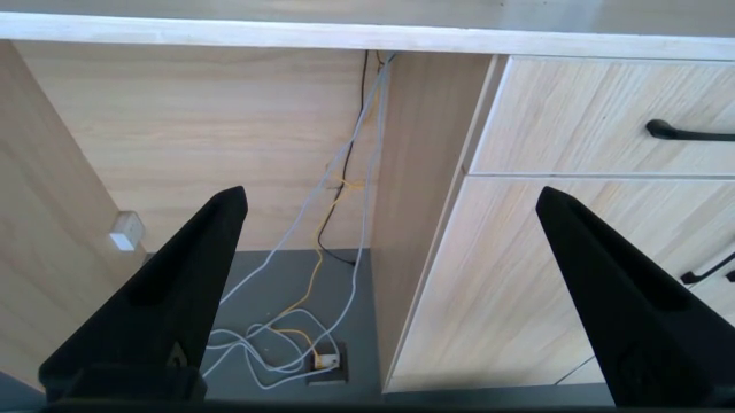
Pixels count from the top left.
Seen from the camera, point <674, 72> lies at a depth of 0.320 metres.
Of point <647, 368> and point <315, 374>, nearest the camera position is point <647, 368>.
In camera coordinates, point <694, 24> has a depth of 0.304 metres.
